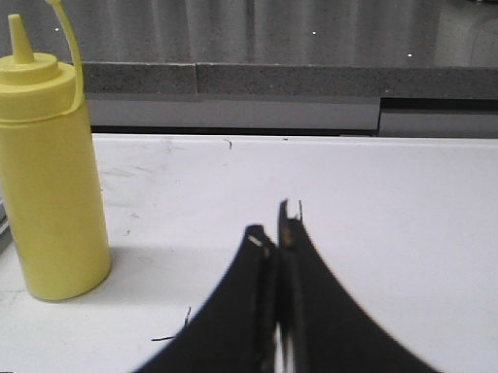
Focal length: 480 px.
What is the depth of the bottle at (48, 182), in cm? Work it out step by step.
Real size ≈ 20.0 cm
Opposite edges: (16, 15), (71, 297)
Apparent size = √((71 - 16)² + (297 - 15)²) = 287 px
Distance = focal length · real size / apparent size = 480 · 20.0 / 287 = 33.4 cm
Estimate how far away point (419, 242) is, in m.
0.414
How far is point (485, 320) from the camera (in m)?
0.336
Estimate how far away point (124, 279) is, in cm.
37.2
